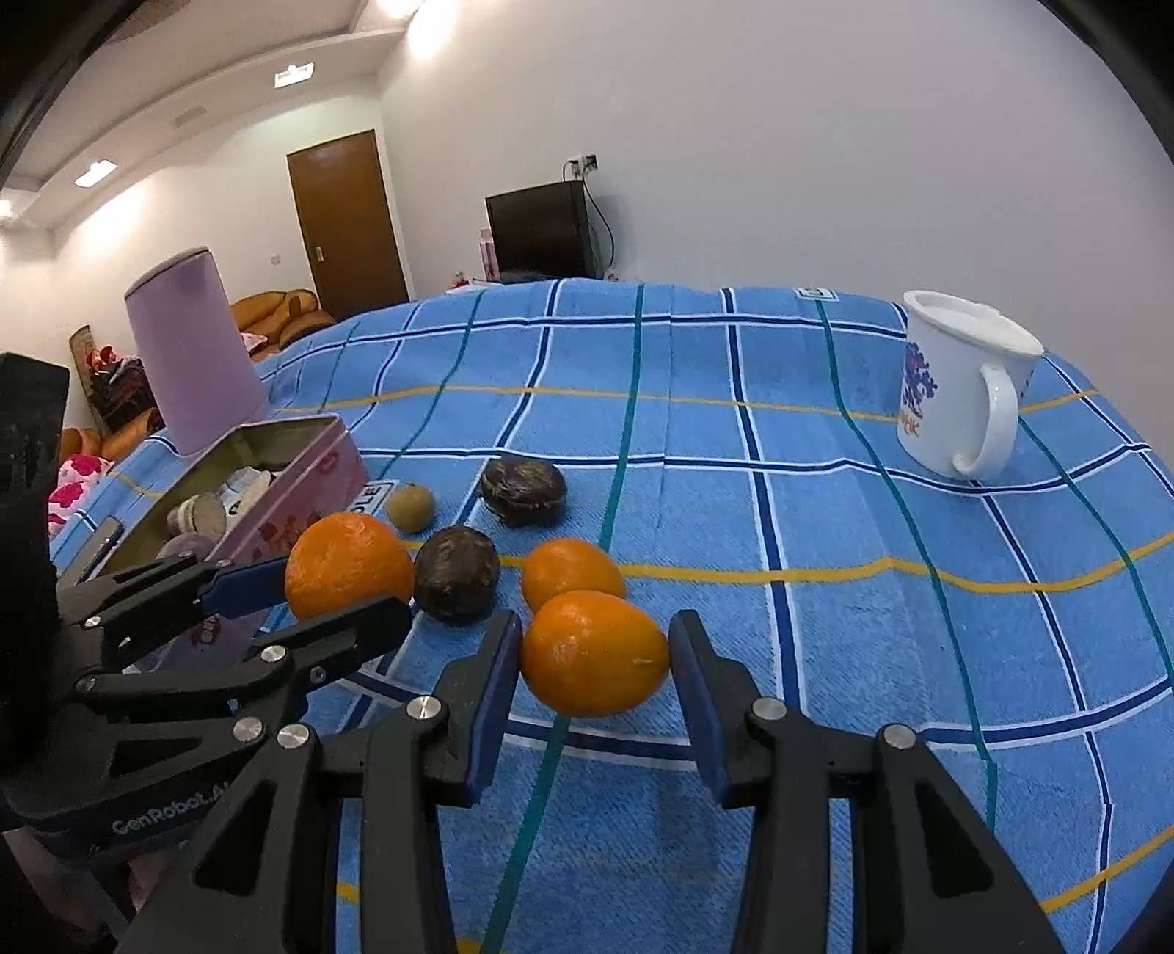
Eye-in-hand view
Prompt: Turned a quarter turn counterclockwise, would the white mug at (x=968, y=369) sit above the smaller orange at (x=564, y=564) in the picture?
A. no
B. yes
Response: B.

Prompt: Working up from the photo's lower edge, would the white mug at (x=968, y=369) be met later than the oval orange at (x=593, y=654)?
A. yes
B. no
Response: A.

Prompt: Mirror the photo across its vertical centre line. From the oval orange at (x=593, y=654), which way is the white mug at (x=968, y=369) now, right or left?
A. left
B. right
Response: A.

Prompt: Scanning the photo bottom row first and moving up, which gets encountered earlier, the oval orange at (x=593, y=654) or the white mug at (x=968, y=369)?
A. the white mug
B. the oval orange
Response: B.

